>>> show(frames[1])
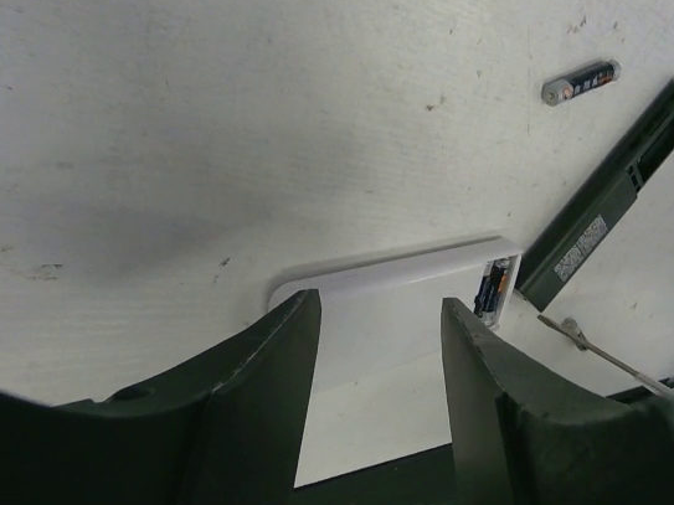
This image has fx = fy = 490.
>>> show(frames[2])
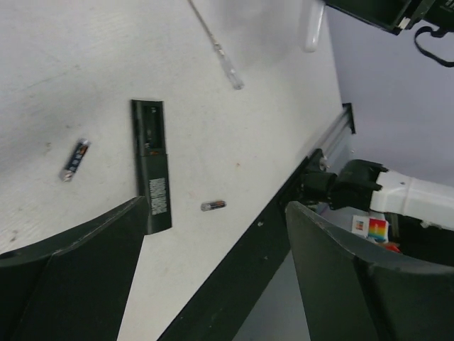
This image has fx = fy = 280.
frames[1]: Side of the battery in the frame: right.
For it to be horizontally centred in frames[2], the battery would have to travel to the right.
